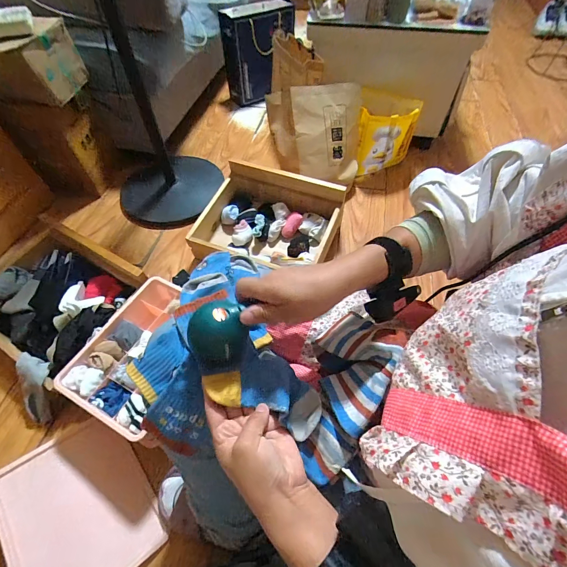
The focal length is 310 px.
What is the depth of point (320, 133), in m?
1.017
